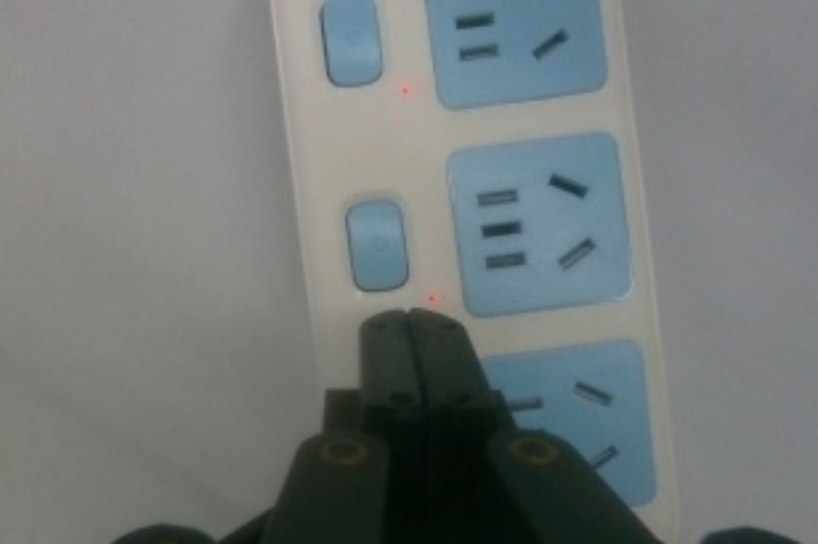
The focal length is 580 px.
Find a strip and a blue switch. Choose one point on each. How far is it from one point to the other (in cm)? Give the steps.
Strip: pixel (471, 200), depth: about 11.6 cm
Blue switch: pixel (373, 245), depth: about 11.8 cm
Offset in the image plane: about 2.2 cm
Depth offset = 11.8 - 11.6 = 0.2 cm
Distance = sqrt(offset in the image plane^2 + depth offset^2) = sqrt(2.2^2 + 0.2^2) = 2.2 cm
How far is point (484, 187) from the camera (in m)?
0.116
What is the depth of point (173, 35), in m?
0.147
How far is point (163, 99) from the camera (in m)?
0.147
